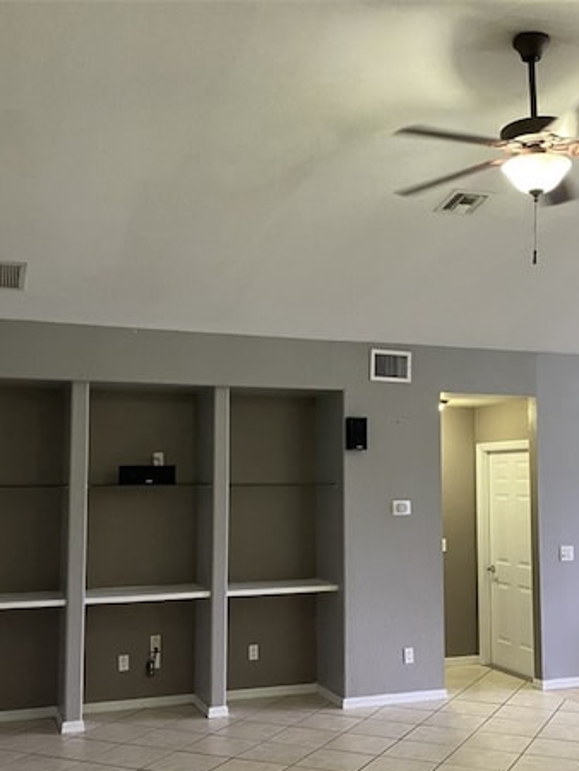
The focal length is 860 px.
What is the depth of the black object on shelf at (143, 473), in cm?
607.0
